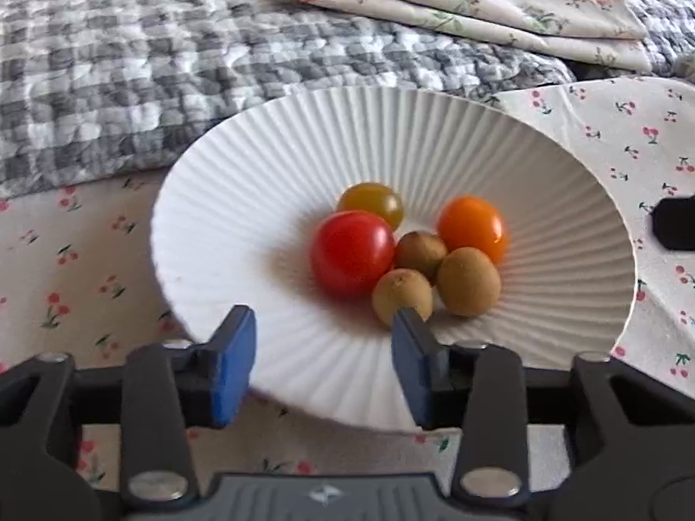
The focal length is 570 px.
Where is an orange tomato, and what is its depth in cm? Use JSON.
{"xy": [468, 222], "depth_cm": 25.2}
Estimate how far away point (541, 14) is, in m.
0.428
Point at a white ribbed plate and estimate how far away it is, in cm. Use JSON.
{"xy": [240, 208], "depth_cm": 26.6}
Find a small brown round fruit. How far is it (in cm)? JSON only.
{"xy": [468, 280], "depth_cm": 22.8}
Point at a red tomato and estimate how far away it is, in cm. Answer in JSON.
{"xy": [354, 243], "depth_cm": 23.9}
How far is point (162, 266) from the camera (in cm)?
21.3
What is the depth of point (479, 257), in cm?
23.2
